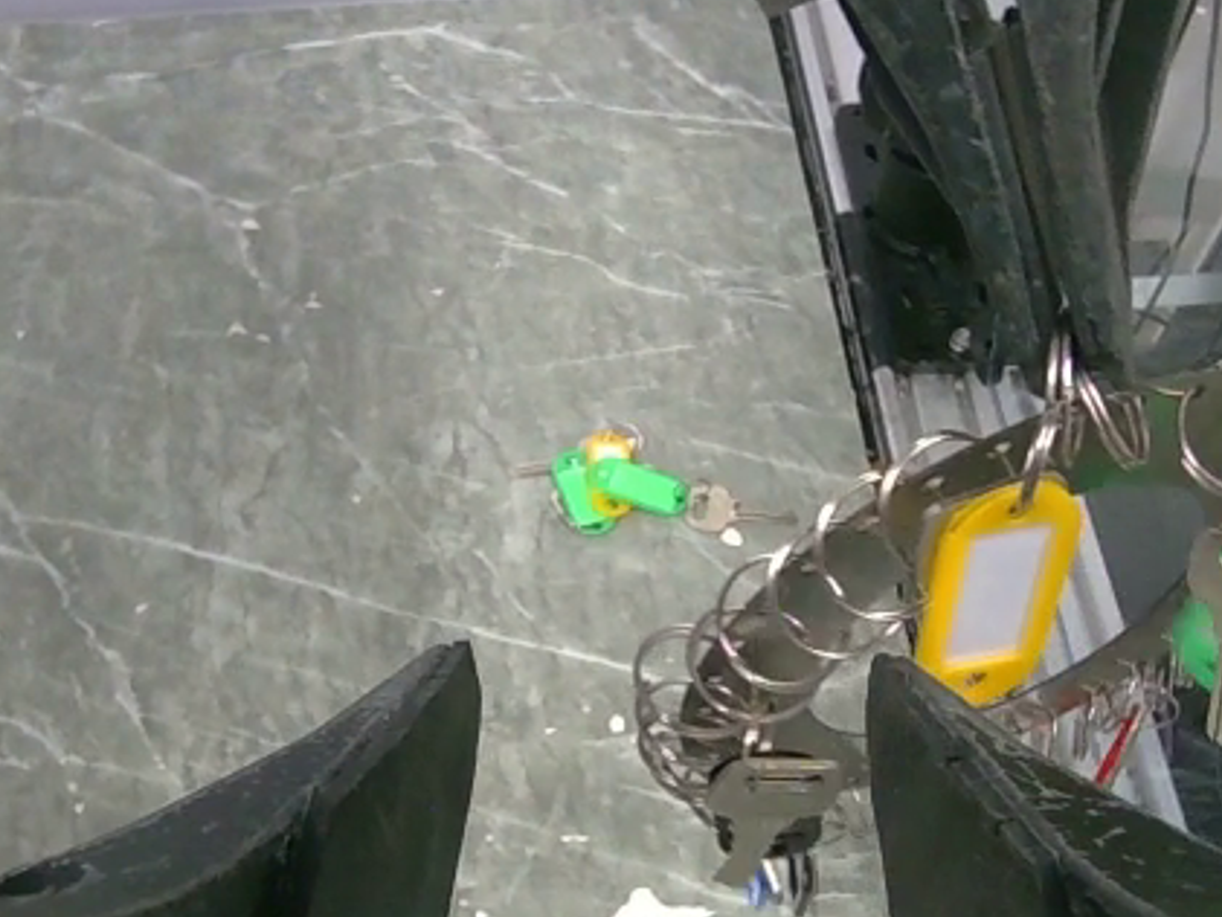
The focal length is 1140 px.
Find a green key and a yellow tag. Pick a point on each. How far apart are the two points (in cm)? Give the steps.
Green key: at (631, 483), depth ~ 54.5 cm
Yellow tag: at (997, 570), depth ~ 16.6 cm
Gap across the image ~ 7.7 cm
Depth gap = 54.5 - 16.6 = 37.9 cm
Straight-line distance = sqrt(gap across the image**2 + depth gap**2) = sqrt(7.7**2 + 37.9**2) = 38.7 cm
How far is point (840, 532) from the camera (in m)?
0.18
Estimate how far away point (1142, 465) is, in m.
0.17
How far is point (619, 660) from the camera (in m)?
0.51
